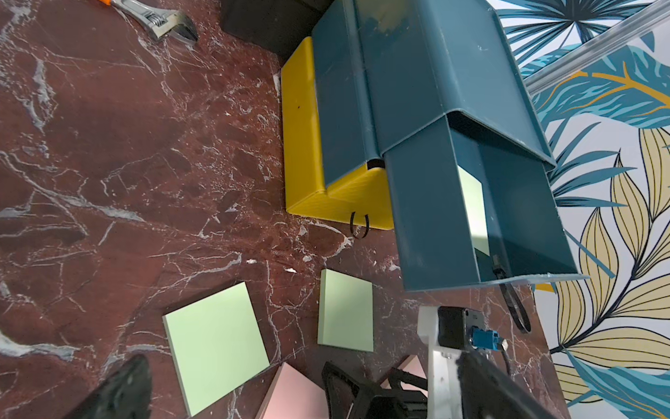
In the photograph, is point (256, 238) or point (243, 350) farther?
point (256, 238)

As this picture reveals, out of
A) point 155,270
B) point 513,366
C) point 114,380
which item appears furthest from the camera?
point 513,366

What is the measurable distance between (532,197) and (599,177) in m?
0.535

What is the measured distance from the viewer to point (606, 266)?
2.351 ft

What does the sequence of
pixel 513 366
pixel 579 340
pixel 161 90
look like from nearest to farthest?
pixel 161 90
pixel 513 366
pixel 579 340

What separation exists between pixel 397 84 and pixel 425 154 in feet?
0.214

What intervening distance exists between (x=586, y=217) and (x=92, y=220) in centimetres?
90.4

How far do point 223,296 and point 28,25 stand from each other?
292 mm

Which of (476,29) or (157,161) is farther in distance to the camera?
(476,29)

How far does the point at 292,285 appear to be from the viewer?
1.176 ft

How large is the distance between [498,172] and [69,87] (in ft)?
1.475

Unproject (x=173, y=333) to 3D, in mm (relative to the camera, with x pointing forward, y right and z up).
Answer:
(258, -136, -96)

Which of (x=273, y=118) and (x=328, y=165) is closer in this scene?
(x=328, y=165)

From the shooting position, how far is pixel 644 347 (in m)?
0.669

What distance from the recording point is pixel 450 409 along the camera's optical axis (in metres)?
0.277

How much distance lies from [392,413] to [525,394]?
21.4 cm

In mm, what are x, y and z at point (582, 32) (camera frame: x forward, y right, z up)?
(726, 540, 370)

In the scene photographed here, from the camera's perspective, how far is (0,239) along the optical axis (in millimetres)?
205

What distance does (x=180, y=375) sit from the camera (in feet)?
0.836

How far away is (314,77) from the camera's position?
356 millimetres

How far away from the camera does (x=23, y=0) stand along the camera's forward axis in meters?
0.250

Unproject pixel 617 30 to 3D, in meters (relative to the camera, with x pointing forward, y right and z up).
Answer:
(0.720, 0.607, 0.367)

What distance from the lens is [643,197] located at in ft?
2.254
